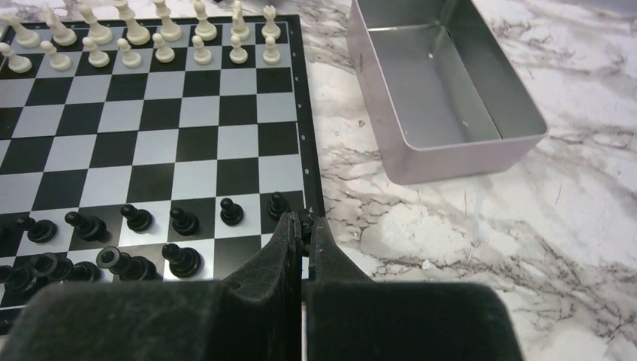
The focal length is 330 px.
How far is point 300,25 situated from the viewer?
0.330 metres

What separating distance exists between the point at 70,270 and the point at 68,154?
107 millimetres

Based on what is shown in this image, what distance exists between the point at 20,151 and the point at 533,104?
39.6 cm

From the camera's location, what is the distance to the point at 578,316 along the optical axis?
226 millimetres

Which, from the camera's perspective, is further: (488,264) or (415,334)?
(488,264)

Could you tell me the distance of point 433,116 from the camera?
0.992ft

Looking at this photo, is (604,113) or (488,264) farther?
(604,113)

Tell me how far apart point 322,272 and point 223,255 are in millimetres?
151

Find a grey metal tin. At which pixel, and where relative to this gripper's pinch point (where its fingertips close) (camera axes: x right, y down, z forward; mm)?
(451, 154), offset (99, -39, 85)

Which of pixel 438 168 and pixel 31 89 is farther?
pixel 31 89

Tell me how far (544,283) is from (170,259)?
0.256 metres

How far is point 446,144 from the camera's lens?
28.9cm

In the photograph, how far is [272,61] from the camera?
11.74 inches

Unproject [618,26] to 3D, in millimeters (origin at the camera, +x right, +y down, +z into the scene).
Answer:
(355, -186, 385)

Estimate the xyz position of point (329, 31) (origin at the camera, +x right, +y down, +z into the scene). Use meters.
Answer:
(0.010, -0.164, 0.353)

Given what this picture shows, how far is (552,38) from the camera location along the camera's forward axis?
368mm

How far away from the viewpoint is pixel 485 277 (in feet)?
0.773

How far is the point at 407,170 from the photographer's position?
24.7 cm
